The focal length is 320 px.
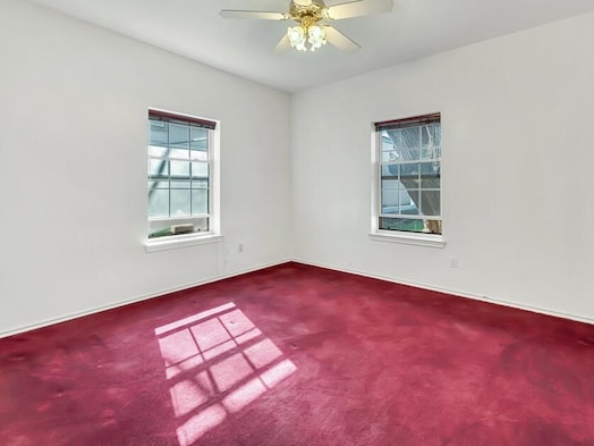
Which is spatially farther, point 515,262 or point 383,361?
point 515,262

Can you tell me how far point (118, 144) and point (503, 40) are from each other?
4034 millimetres

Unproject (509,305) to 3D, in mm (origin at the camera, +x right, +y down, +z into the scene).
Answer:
(2190, 854, 3360)

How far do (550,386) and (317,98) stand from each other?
429 cm

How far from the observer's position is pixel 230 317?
3.11 m

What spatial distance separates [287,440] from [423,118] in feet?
12.0

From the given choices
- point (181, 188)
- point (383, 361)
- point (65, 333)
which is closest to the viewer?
point (383, 361)

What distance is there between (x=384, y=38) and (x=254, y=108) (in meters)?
2.07

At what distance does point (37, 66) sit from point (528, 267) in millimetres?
4885

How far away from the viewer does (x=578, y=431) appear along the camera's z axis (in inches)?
64.1

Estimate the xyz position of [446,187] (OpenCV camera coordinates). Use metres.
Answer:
(1.72, -0.40, 3.75)

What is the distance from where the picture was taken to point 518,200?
3.27 meters

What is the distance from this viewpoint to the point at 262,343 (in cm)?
259

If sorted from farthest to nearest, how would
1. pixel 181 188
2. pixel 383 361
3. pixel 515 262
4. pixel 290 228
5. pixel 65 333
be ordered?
1. pixel 290 228
2. pixel 181 188
3. pixel 515 262
4. pixel 65 333
5. pixel 383 361

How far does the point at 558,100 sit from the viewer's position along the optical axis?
3.01 meters

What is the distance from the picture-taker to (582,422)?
1.69m

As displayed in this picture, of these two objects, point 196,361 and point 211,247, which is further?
point 211,247

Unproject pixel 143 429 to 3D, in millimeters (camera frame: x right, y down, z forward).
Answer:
(-782, 1051, 1646)

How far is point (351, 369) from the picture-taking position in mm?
2204

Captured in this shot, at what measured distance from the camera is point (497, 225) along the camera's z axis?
11.2 ft

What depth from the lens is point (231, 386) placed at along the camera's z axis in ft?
6.63

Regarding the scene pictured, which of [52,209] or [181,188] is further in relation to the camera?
[181,188]

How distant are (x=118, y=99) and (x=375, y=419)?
3.54 meters
